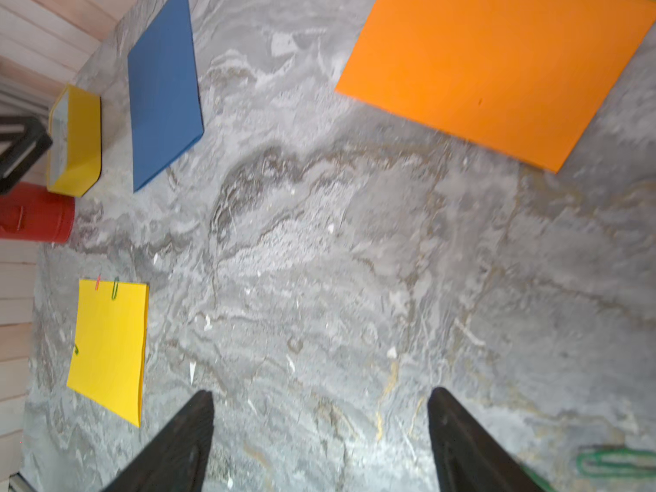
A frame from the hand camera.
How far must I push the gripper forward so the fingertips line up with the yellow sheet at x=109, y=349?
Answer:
220 mm
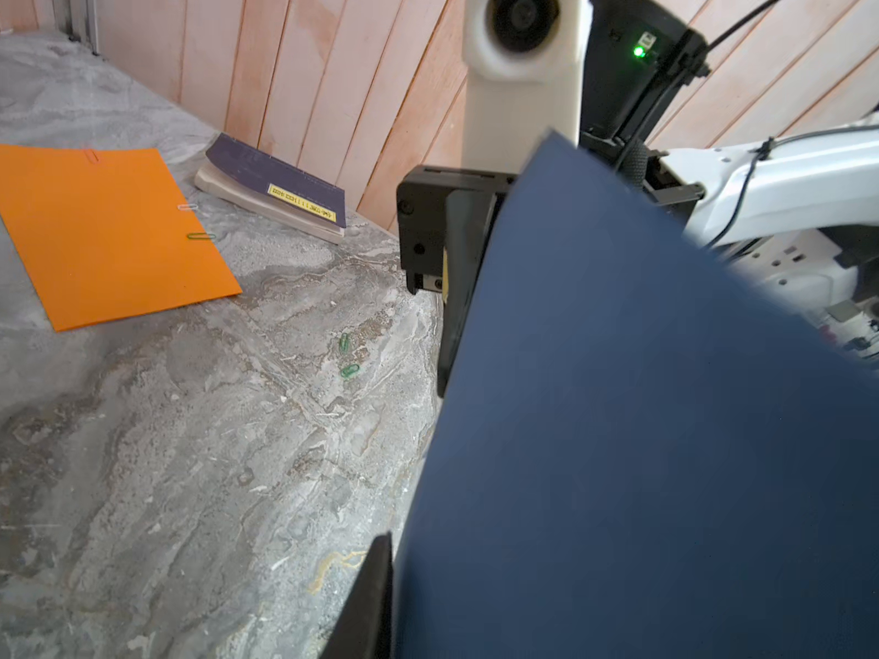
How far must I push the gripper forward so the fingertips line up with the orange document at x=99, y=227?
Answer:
294 mm
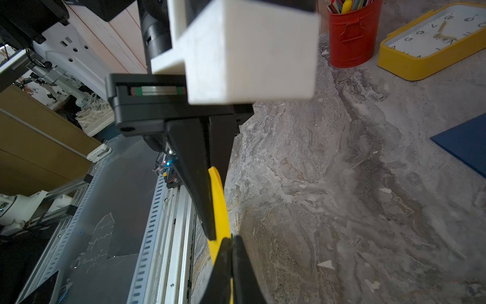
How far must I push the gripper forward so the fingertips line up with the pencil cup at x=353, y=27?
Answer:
351 mm
